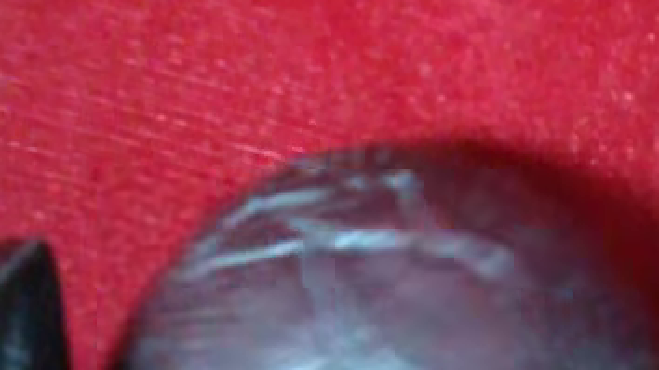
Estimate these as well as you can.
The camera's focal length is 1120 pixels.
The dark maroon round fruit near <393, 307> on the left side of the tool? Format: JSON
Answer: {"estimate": true}
